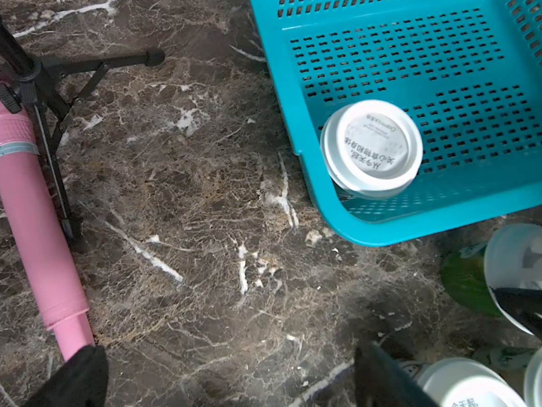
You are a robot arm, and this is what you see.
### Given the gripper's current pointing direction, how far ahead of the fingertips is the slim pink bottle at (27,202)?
14.9 cm

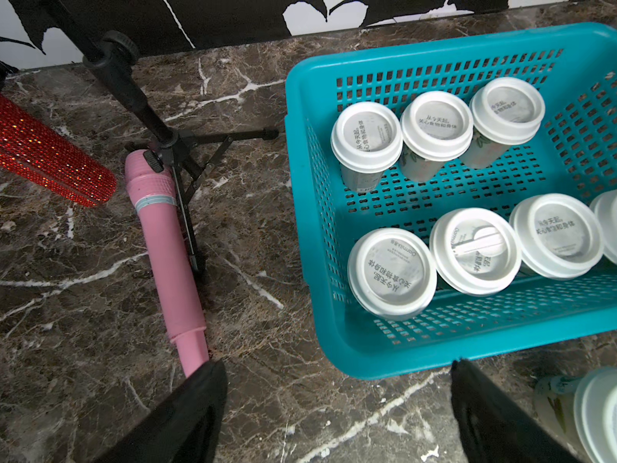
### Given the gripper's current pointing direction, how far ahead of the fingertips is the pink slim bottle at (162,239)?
16.5 cm

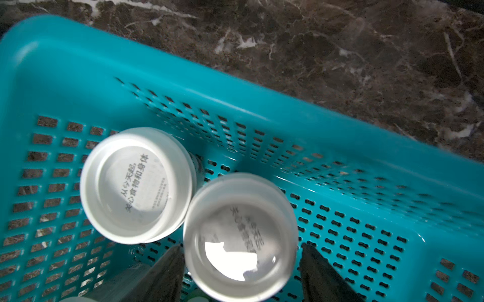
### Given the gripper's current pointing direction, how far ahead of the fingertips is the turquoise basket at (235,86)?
2.0 cm

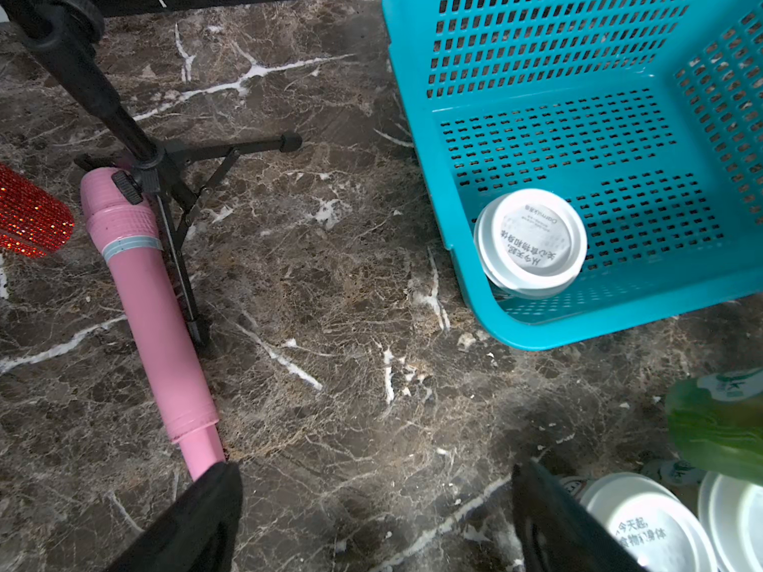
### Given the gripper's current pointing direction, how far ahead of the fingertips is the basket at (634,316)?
9.6 cm

